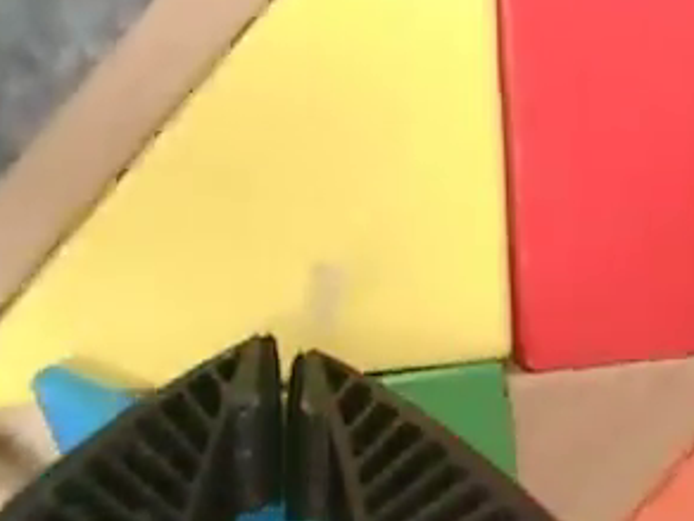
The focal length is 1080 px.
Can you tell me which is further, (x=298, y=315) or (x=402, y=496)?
(x=298, y=315)

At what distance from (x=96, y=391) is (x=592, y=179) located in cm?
6.8

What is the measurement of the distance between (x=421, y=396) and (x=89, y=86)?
57mm

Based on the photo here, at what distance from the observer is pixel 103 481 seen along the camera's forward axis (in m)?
0.106

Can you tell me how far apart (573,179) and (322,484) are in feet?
0.167

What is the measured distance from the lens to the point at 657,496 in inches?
5.82

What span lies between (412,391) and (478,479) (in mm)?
35

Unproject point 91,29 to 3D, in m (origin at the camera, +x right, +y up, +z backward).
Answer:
(-0.033, 0.029, -0.136)

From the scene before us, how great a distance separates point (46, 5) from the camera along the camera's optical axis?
0.135m

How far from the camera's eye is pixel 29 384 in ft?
0.455

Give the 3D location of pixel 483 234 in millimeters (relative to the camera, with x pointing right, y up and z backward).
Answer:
(18, 3, -139)

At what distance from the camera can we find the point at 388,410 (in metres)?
0.117

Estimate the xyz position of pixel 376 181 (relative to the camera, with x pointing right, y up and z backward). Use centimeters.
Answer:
(0.4, 1.0, -13.7)

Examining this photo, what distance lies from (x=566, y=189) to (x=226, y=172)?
1.71 inches

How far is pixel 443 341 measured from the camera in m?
0.141

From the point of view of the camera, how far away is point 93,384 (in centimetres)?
13.7

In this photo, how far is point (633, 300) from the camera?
0.465 ft

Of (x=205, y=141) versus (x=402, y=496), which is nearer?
(x=402, y=496)

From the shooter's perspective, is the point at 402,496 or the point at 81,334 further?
the point at 81,334

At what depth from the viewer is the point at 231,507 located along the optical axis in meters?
0.119
